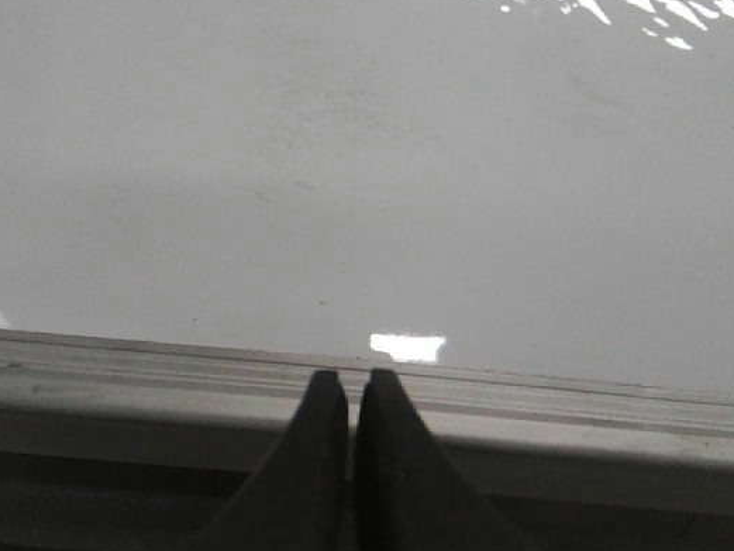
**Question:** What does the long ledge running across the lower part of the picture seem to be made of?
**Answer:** Metal, possibly aluminium

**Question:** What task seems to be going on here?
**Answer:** The gripper is facing a smooth pale panel with nothing in its grasp, so the exact task isn't clear.

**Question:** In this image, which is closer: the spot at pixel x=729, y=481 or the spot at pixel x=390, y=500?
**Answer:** The spot at pixel x=390, y=500

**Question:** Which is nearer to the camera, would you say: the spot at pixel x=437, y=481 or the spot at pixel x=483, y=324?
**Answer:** The spot at pixel x=437, y=481

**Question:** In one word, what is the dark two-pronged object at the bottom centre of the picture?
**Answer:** Gripper

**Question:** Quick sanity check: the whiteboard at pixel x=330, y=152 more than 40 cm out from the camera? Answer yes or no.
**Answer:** No

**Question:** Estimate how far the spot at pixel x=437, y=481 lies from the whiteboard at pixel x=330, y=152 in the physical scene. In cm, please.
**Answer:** Around 12.2 cm

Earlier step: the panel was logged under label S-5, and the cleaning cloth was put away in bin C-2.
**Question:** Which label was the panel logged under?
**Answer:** The panel was logged under label S-5.

